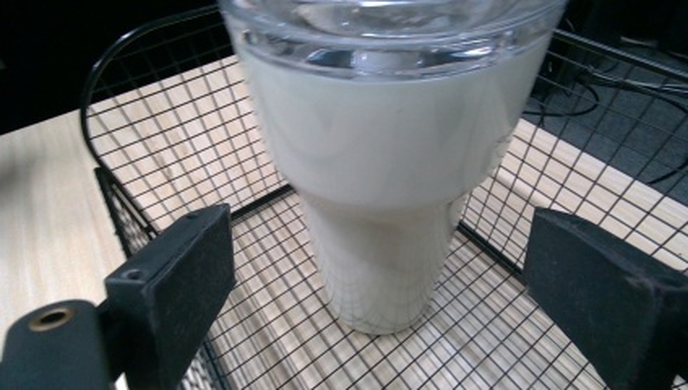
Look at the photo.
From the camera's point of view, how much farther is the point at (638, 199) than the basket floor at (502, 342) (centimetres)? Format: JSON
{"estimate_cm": 6.9}
